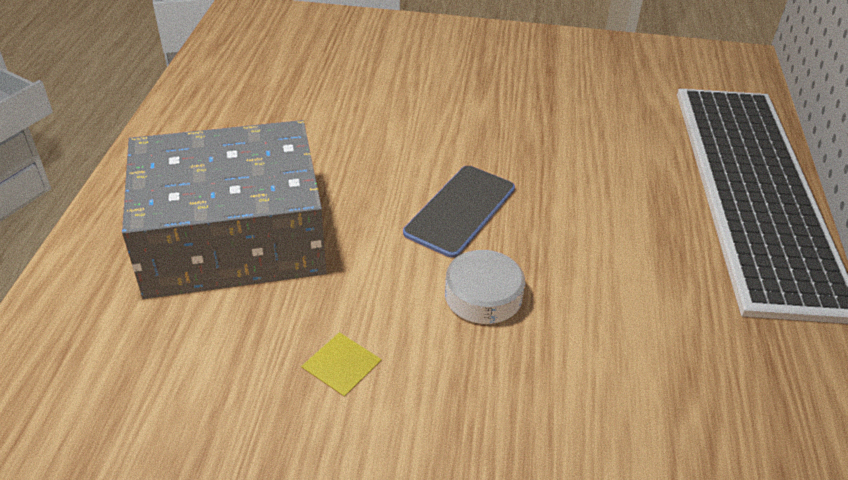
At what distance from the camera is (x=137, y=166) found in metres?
0.880

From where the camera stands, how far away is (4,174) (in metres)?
2.167

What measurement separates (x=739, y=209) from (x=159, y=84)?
0.814 meters

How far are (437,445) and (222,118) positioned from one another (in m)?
0.591

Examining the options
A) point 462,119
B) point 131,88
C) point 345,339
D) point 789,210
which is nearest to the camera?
point 345,339

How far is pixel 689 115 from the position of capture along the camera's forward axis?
113.3 cm

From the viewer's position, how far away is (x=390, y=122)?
112.4 centimetres

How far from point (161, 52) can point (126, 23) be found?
26.9 cm

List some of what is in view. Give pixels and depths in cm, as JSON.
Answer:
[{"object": "keyboard", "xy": [763, 210], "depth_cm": 98.4}, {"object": "phone", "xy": [459, 211], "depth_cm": 98.0}]

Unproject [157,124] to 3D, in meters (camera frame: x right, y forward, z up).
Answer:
(-0.364, 1.105, 0.158)

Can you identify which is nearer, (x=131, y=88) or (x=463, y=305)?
(x=463, y=305)

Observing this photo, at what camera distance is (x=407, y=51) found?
4.148 feet

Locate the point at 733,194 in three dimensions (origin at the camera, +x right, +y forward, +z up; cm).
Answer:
(38.6, 100.9, 5.7)

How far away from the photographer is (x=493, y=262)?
0.879m

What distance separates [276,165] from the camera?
889 millimetres

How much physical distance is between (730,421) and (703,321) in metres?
0.127

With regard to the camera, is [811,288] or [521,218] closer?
[811,288]

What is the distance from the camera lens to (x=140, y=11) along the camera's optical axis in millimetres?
3111
